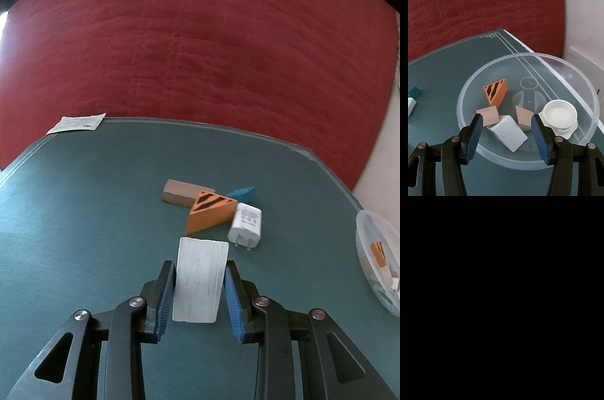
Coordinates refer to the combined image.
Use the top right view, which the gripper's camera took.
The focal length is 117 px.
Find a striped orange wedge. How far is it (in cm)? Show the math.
Position in the image: (495, 93)
Endpoints: (493, 82), (501, 101)
Span in pixels = √((501 - 493)² + (101 - 82)²) = 21 px
Physical span ≈ 3.5 cm
Depth = focal length · physical span / span in pixels = 117 · 3.5 / 21 = 19.5 cm
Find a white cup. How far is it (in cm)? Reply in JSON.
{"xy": [560, 114], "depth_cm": 14.5}
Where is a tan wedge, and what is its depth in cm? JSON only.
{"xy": [489, 114], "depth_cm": 15.2}
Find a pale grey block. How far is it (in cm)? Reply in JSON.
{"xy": [509, 132], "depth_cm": 13.6}
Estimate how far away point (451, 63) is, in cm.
34.1
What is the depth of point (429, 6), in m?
0.379
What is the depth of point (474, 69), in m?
0.293
